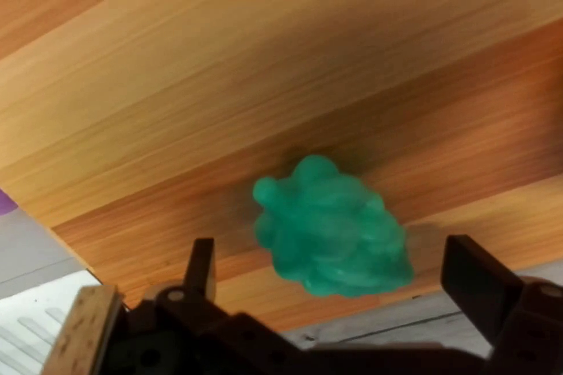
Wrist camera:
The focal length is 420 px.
### Compared to 0.02 m, is the green grapes wider? (yes/no)
yes

### camera to the green grapes distance pls
(Unit: m)
about 0.12 m

### Calculate the distance from the green grapes seen at column 333, row 229 to the wooden countertop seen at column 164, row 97. (Unit: m)
about 0.07 m

